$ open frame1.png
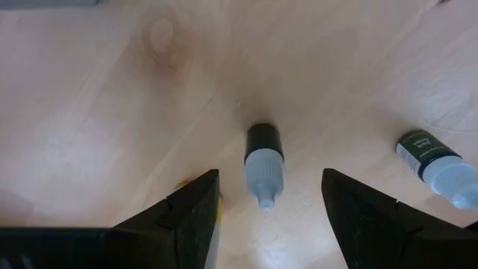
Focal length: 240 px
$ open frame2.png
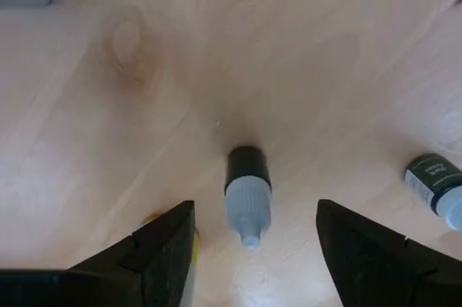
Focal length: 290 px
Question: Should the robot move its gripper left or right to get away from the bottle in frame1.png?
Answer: left

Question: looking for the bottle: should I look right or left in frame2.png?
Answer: right

